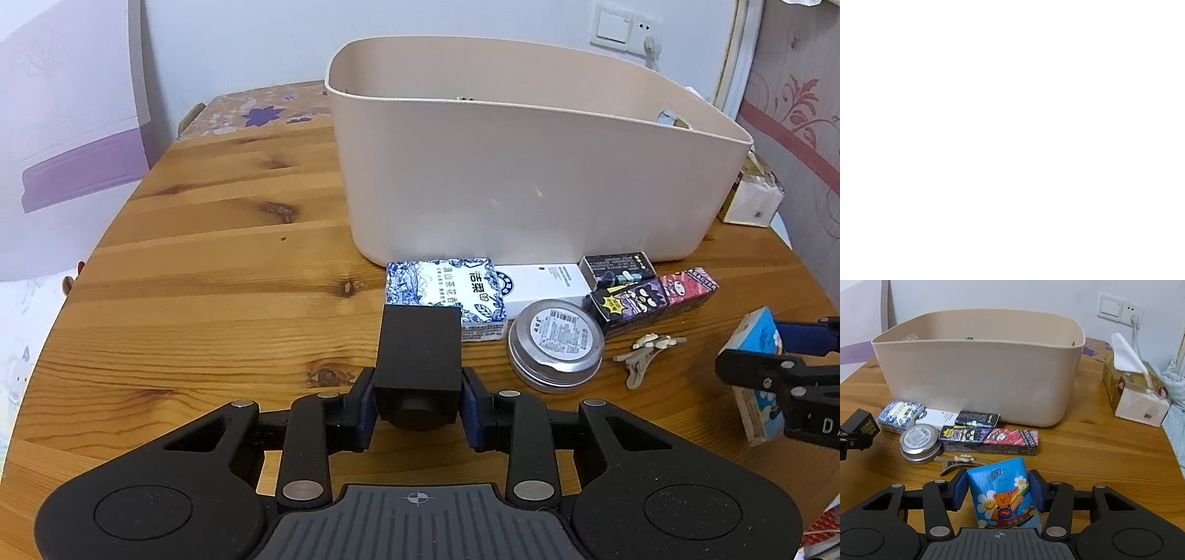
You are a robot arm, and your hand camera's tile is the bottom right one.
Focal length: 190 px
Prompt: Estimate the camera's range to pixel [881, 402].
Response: around 30.3 centimeters

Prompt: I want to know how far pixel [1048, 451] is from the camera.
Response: around 23.5 centimeters

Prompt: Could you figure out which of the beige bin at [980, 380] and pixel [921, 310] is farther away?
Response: pixel [921, 310]

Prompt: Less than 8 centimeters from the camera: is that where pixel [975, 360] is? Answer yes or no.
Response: no

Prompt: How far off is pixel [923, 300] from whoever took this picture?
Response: around 60.4 centimeters

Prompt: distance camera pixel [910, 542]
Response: around 4.5 centimeters

